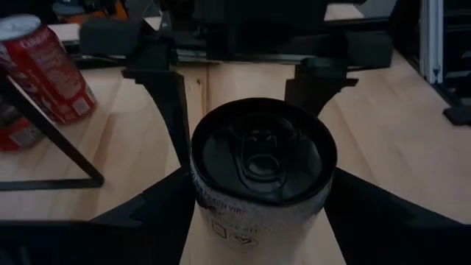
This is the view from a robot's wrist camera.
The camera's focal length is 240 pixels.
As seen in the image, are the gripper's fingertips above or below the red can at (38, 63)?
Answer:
below
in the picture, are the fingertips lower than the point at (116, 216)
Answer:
no
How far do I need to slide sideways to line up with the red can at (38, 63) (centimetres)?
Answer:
left by 23.0 centimetres
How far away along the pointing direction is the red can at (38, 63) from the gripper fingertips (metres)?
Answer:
0.174 metres
